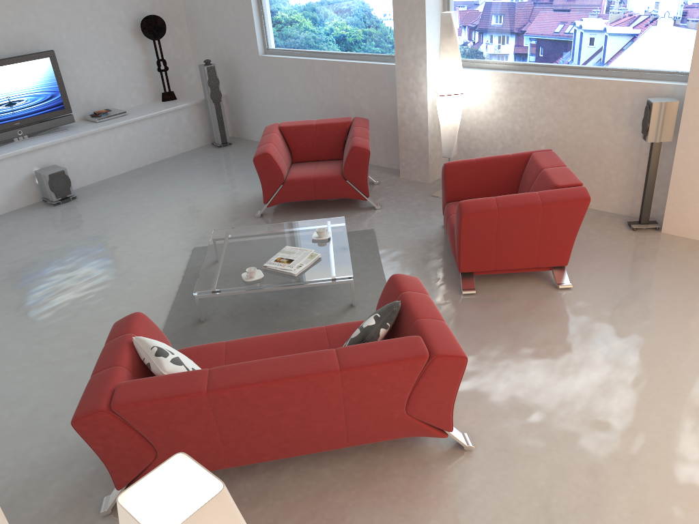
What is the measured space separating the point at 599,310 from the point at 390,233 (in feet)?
6.68

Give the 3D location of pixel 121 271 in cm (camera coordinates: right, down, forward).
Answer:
(-203, 9, 538)

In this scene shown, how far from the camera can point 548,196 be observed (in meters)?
4.32

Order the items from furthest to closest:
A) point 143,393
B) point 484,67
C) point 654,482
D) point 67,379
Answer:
point 484,67 > point 67,379 > point 654,482 > point 143,393

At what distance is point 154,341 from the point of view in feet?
10.2

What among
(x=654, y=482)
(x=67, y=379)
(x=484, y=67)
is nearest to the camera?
(x=654, y=482)

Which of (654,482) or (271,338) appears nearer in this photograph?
(654,482)

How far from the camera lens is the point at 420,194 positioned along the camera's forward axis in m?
6.40

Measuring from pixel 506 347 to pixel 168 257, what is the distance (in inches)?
125

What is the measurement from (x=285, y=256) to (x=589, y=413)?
241 centimetres

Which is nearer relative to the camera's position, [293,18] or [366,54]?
[366,54]

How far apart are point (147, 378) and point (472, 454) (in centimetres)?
169

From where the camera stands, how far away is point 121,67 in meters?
8.14

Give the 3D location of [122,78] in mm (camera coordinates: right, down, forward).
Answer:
(-3069, -2478, 8185)

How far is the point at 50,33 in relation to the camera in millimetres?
7365

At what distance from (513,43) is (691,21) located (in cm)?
152

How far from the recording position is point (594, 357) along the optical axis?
12.4 feet

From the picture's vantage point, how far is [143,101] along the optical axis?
849 centimetres

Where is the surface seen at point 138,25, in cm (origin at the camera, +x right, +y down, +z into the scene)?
(-285, -319, 817)

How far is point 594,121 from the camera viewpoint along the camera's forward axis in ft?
17.7

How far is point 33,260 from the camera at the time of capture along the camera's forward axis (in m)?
5.73

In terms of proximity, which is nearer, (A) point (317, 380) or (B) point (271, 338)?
(A) point (317, 380)

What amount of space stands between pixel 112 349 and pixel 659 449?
9.30ft
